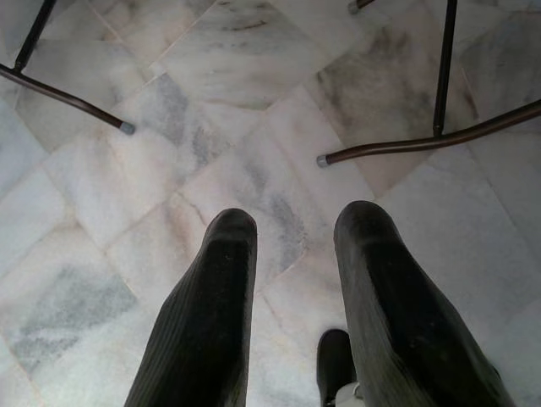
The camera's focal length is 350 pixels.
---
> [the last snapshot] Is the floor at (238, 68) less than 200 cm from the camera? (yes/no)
Yes.
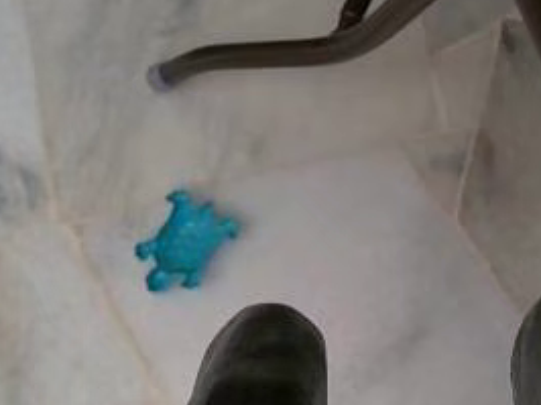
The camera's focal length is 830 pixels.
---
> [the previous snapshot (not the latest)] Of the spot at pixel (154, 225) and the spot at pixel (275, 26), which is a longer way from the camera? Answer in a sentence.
It would be the spot at pixel (275, 26).
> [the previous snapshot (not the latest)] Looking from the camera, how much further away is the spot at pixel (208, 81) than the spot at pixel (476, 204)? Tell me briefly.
Roughly 13.0 cm farther from the camera.
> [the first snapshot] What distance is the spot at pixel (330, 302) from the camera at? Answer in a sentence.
The spot at pixel (330, 302) sits about 65.4 cm away.
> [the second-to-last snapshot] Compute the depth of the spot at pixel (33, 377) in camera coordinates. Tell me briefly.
Looks like 66.8 cm.
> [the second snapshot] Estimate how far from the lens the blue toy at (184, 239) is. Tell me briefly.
73.5 cm, roughly.
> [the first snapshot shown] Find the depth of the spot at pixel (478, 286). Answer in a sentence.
It's 64.0 cm away.
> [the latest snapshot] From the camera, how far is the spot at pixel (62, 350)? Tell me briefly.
Somewhere near 73.3 cm.
